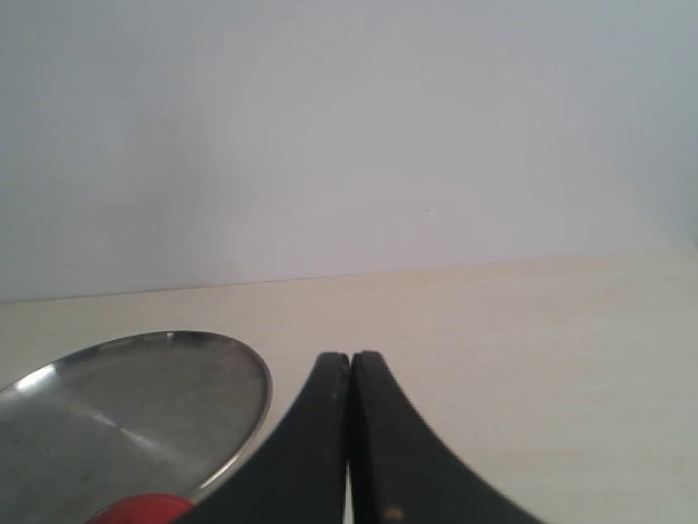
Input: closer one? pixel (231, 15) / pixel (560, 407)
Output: pixel (560, 407)
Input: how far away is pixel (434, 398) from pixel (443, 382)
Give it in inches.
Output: 1.0 inches
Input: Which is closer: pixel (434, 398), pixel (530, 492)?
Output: pixel (530, 492)
